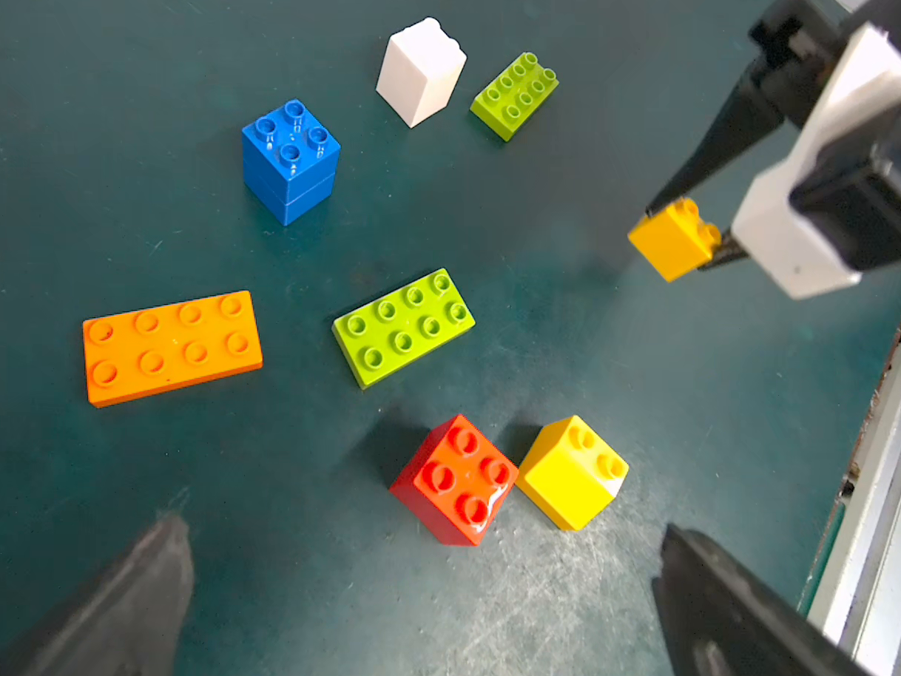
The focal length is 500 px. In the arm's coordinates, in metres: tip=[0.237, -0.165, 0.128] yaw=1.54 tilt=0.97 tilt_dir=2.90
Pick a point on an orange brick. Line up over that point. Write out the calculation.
Orange brick: pixel (163, 348)
Spot straight below the gripper: (342, 555)
Gap right in the image: about -0.078 m
Gap up in the image: about 0.069 m
Image right, in the arm's axes = (cos(yaw), sin(yaw)) = (cos(1.54), sin(1.54)) = (0.031, 1.000)
Image up, in the arm's axes = (-sin(yaw), cos(yaw)) = (-1.000, 0.031)
Move = gap right * image right + gap up * image up = -0.078 * (0.031, 1.000) + 0.069 * (-1.000, 0.031) = (-0.071, -0.076) m
Target = tip + move = (0.237, -0.165) + (-0.071, -0.076) = (0.166, -0.241) m
Length of the move = sqrt((-0.071)^2 + (-0.076)^2) = 0.104 m
Lined up to begin with (within 0.02 m)? 0.104 >= 0.02, so no
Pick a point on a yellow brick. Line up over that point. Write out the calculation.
Yellow brick: pixel (573, 468)
Spot straight below the gripper: (342, 555)
Gap right in the image: about 0.089 m
Gap up in the image: about 0.030 m
Image right, in the arm's axes = (cos(yaw), sin(yaw)) = (cos(1.54), sin(1.54)) = (0.031, 1.000)
Image up, in the arm's axes = (-sin(yaw), cos(yaw)) = (-1.000, 0.031)
Move = gap right * image right + gap up * image up = 0.089 * (0.031, 1.000) + 0.030 * (-1.000, 0.031) = (-0.027, 0.090) m
Target = tip + move = (0.237, -0.165) + (-0.027, 0.090) = (0.210, -0.075) m
Length of the move = sqrt((-0.027)^2 + 0.090^2) = 0.094 m
Lined up to begin with (within 0.02 m)? 0.094 >= 0.02, so no
